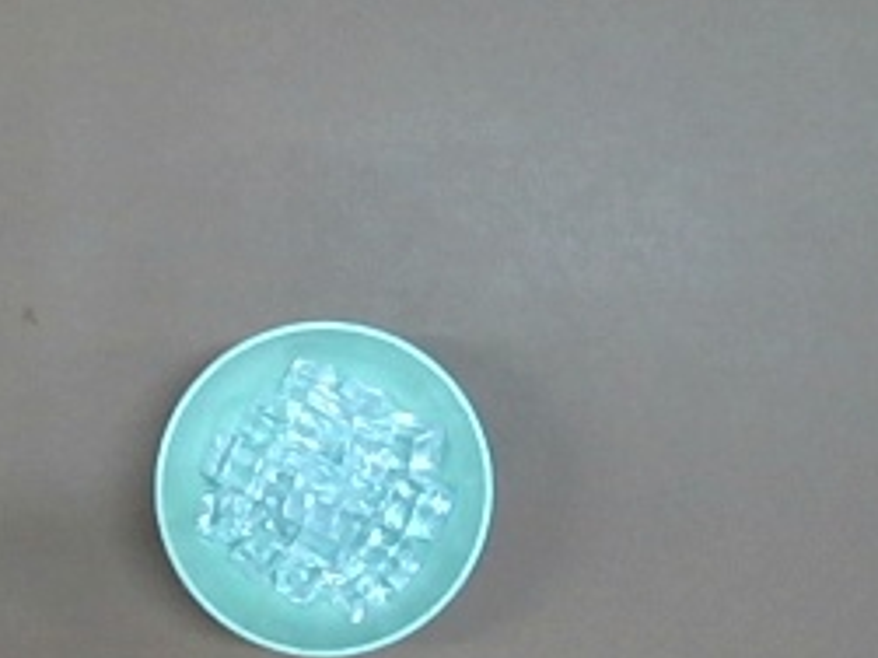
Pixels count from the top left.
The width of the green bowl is 136 mm.
